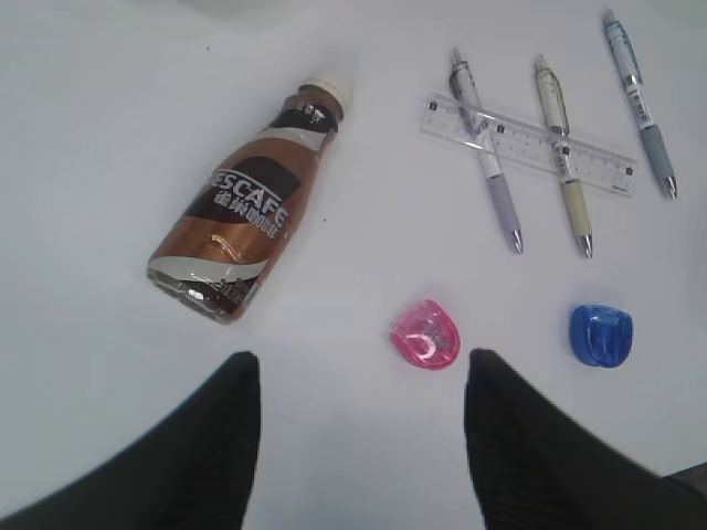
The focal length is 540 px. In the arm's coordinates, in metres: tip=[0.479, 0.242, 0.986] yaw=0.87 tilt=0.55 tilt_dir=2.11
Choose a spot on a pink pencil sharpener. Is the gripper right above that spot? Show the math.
Pink pencil sharpener: at (425, 336)
Going straight down, the gripper lands at: (290, 349)
Error right in the image ~ 0.083 m
Error up in the image ~ 0.009 m
Image right, in the arm's axes = (cos(yaw), sin(yaw)) = (cos(0.87), sin(0.87)) = (0.645, 0.764)
Image up, in the arm's axes = (-sin(yaw), cos(yaw)) = (-0.764, 0.645)
Move = error right * image right + error up * image up = 0.083 * (0.645, 0.764) + 0.009 * (-0.764, 0.645) = (0.047, 0.069) m
Goal = tip + move = (0.479, 0.242) + (0.047, 0.069) = (0.526, 0.311) m
Length of the move = sqrt(0.047**2 + 0.069**2) = 0.083 m
Lined up (within 0.02 m)? 0.083 >= 0.02, so no
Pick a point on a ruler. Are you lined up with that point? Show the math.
Ruler: at (524, 140)
Going straight down, the gripper lands at: (290, 349)
Error right in the image ~ 0.158 m
Error up in the image ~ 0.144 m
Image right, in the arm's axes = (cos(yaw), sin(yaw)) = (cos(0.87), sin(0.87)) = (0.645, 0.764)
Image up, in the arm's axes = (-sin(yaw), cos(yaw)) = (-0.764, 0.645)
Move = error right * image right + error up * image up = 0.158 * (0.645, 0.764) + 0.144 * (-0.764, 0.645) = (-0.008, 0.214) m
Goal = tip + move = (0.479, 0.242) + (-0.008, 0.214) = (0.471, 0.456) m
Length of the move = sqrt((-0.008)**2 + 0.214**2) = 0.214 m
Lined up (within 0.02 m)? 0.214 >= 0.02, so no
